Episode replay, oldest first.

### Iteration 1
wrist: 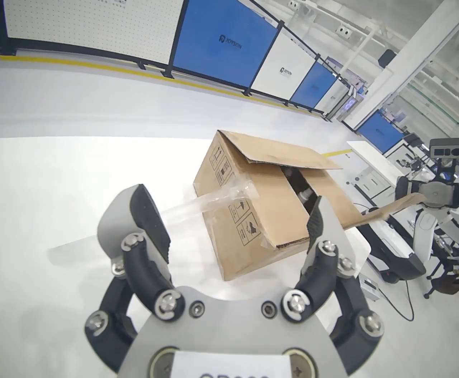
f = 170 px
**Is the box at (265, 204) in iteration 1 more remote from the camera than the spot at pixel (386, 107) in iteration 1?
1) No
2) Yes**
1


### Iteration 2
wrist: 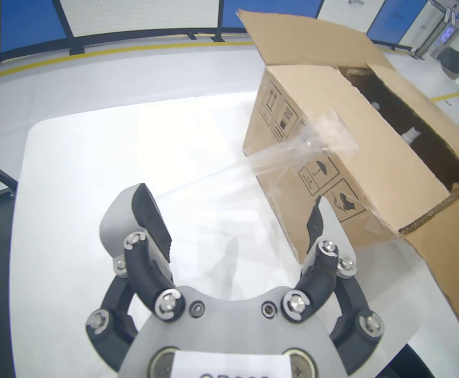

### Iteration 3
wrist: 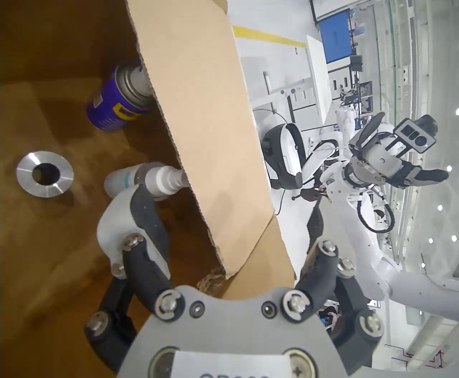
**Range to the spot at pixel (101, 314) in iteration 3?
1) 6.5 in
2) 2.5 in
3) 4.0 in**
2

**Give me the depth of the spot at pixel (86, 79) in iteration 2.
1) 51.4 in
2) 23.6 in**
1


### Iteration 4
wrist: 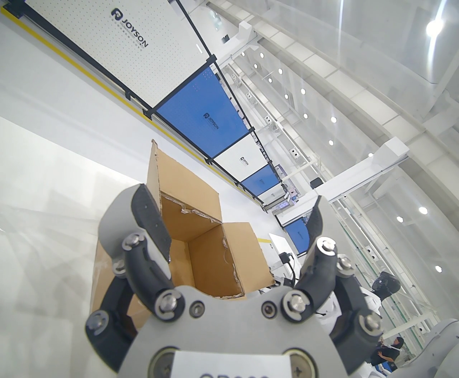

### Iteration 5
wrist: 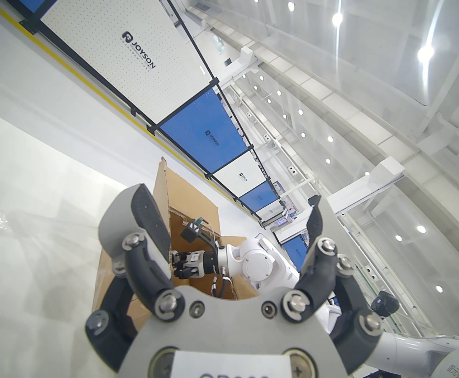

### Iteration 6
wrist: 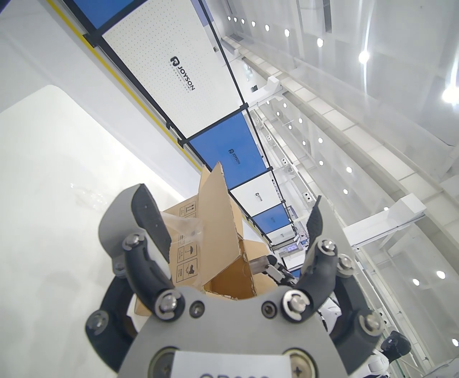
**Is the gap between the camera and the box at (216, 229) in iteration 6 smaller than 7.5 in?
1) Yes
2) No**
2

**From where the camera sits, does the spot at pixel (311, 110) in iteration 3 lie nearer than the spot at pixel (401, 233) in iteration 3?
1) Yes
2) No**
1

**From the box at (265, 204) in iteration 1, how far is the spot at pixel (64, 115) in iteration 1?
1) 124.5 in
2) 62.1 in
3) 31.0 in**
2

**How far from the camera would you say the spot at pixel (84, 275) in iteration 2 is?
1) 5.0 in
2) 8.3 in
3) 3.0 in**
2

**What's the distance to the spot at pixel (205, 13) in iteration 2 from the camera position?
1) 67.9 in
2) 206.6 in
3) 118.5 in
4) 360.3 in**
1

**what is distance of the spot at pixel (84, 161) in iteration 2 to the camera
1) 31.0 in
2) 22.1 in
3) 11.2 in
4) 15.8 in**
3

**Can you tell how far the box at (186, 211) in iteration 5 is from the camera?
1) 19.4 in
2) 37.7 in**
1

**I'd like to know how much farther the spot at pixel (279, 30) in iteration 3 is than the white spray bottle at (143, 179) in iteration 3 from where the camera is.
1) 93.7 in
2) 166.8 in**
1

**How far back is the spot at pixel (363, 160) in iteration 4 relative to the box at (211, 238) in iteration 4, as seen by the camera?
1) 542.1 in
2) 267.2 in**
2

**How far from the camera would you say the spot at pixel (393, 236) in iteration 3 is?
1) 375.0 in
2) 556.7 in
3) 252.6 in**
3

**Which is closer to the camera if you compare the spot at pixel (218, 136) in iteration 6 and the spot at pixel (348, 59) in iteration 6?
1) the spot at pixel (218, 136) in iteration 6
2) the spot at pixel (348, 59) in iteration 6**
1

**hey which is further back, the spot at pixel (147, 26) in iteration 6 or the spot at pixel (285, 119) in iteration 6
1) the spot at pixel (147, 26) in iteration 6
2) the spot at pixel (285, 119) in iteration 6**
2

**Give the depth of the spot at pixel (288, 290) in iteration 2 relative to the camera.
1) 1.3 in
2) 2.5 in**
2

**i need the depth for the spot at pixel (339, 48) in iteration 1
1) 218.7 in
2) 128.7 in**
1

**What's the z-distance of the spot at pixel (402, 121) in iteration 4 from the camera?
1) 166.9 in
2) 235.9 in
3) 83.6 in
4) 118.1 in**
2

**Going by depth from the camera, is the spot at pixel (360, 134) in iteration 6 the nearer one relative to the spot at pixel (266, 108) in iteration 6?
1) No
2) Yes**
2

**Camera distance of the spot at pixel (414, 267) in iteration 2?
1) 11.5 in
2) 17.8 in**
1

